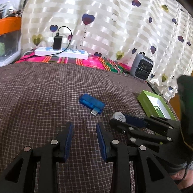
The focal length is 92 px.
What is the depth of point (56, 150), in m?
0.069
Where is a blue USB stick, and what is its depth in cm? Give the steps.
Position in the image: (92, 104)
Edge pixels: (80, 97), (102, 111)
Apparent size = sqrt((102 - 80)^2 + (111 - 97)^2) = 26 px
True size ≈ 5.3 cm
Distance = focal length * true size / apparent size = 92 * 5.3 / 26 = 18.8 cm
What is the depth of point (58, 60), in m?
0.342
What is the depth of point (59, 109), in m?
0.171
